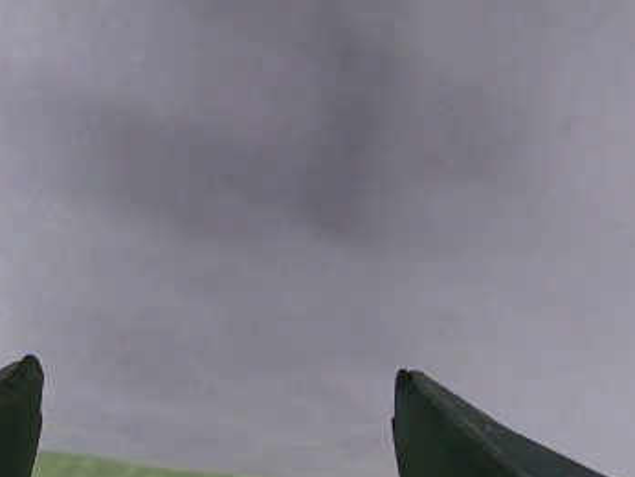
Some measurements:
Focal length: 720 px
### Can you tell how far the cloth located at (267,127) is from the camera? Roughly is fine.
roughly 8 inches

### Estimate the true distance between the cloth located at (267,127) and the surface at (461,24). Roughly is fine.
roughly 2 inches

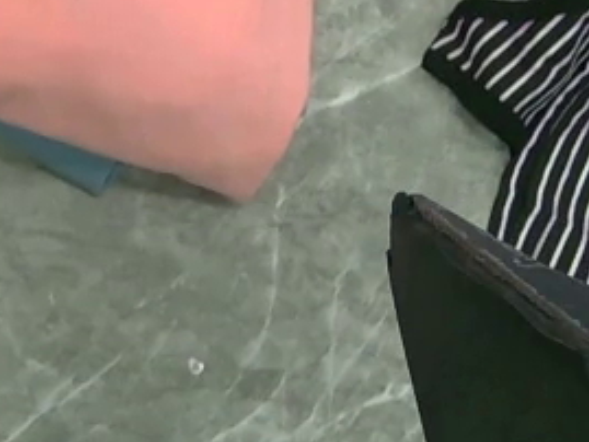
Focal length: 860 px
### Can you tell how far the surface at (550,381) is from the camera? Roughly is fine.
roughly 4 inches

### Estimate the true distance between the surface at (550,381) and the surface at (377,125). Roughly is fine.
roughly 14 inches

